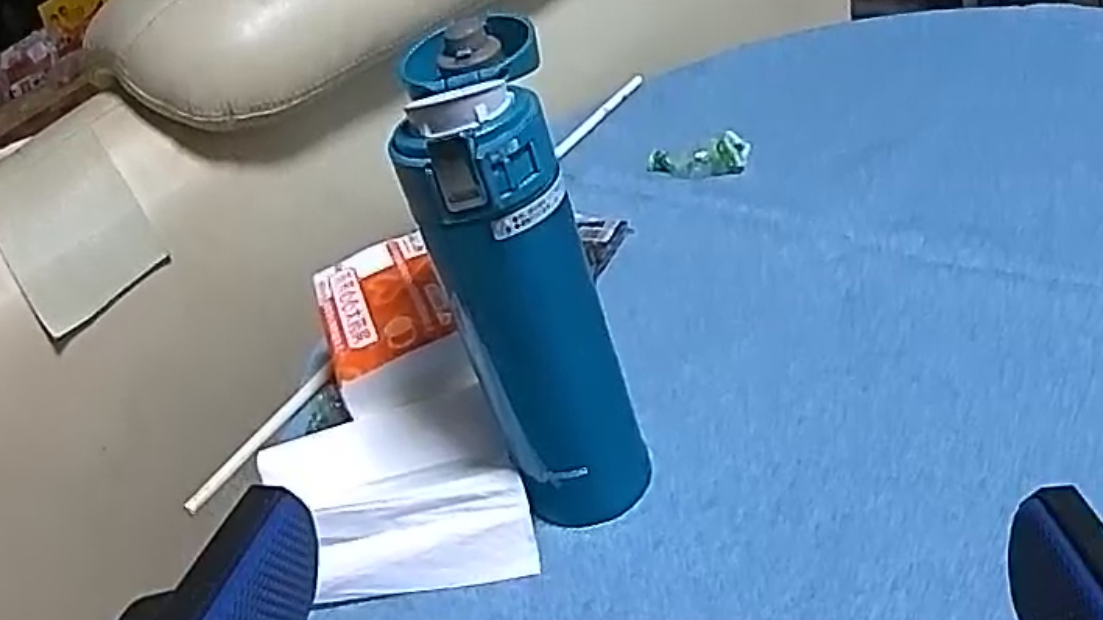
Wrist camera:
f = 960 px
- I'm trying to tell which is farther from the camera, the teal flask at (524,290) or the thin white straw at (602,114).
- The thin white straw is the more distant one.
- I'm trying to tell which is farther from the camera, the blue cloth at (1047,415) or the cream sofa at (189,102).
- The cream sofa is the more distant one.
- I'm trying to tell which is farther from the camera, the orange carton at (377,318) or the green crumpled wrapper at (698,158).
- The green crumpled wrapper is the more distant one.
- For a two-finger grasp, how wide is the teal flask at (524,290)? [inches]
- I'd say 2.4 inches.
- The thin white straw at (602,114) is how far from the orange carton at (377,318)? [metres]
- 0.389 metres
